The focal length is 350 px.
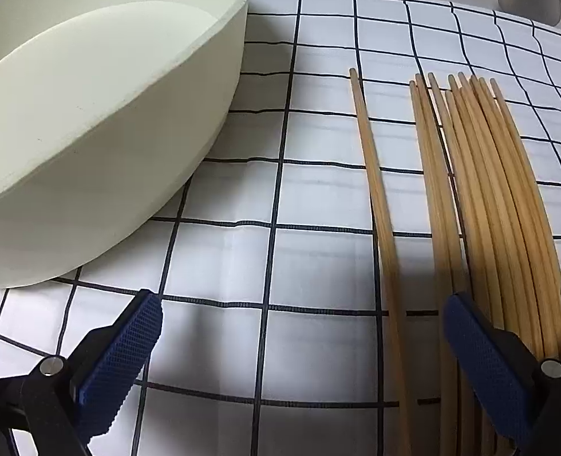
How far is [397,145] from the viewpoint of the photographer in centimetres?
18.7

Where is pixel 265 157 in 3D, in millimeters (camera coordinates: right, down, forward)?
(-8, -37, 183)

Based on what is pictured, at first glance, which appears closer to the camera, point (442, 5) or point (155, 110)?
point (155, 110)

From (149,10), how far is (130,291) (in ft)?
0.751

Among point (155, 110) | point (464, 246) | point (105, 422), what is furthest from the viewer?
point (464, 246)

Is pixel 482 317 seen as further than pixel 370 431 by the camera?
No

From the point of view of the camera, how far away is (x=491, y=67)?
0.231m

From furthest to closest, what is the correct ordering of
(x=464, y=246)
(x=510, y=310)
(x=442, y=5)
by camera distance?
(x=442, y=5) → (x=464, y=246) → (x=510, y=310)

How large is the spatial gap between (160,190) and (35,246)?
0.058 m

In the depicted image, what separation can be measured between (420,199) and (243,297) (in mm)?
100

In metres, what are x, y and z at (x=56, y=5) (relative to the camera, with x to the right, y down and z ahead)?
(-0.214, -0.197, 0.227)

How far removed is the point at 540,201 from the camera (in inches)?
6.38

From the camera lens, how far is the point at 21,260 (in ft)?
0.352

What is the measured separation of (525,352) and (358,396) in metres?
0.069

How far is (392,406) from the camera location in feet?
0.395

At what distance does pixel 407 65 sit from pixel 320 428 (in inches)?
9.35

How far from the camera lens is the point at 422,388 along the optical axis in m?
0.123

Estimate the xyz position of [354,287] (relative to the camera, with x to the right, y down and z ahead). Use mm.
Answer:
(31, 26, 147)

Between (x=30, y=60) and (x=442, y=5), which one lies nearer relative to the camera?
(x=30, y=60)

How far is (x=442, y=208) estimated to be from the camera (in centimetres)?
16.3

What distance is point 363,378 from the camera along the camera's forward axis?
4.99 inches

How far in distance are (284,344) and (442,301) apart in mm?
70

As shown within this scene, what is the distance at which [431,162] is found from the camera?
17.6 cm
